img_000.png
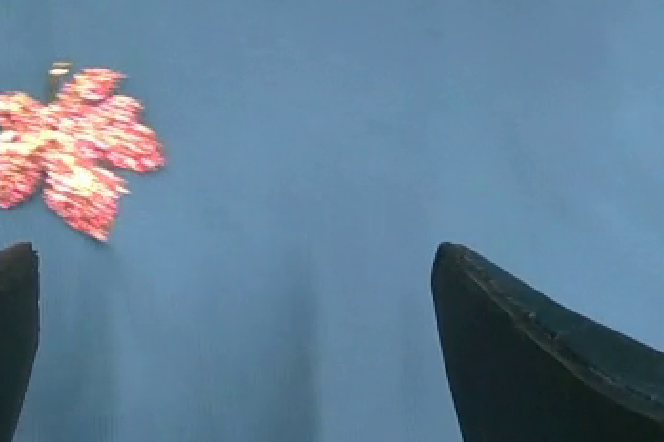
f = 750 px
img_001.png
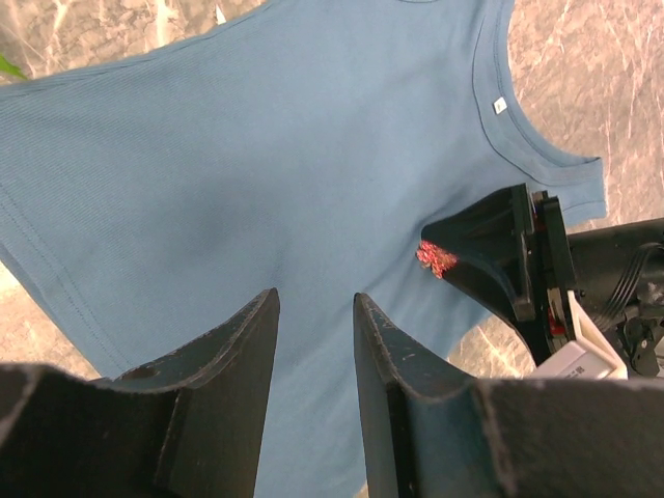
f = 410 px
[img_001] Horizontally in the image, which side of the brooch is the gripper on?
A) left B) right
A

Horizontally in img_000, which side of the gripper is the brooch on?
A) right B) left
B

